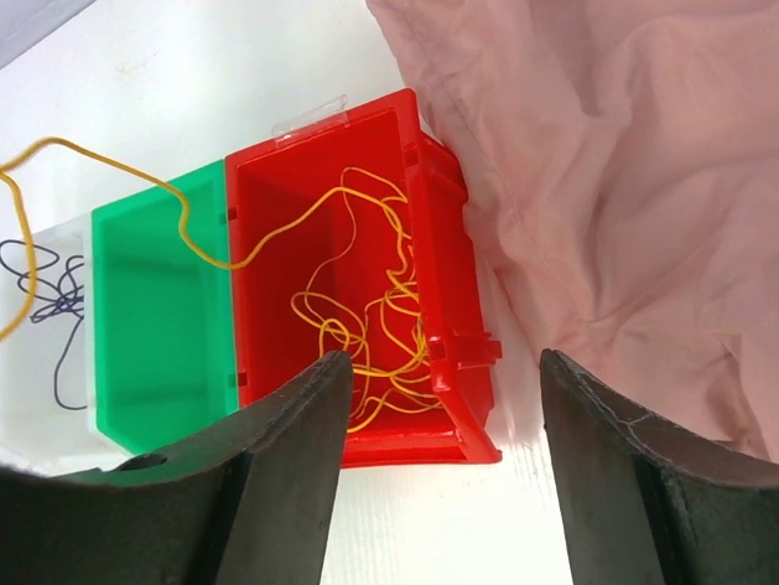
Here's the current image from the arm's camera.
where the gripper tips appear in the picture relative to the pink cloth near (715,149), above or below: below
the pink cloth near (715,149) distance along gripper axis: 12cm
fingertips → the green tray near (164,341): 30cm
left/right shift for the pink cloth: right 12cm
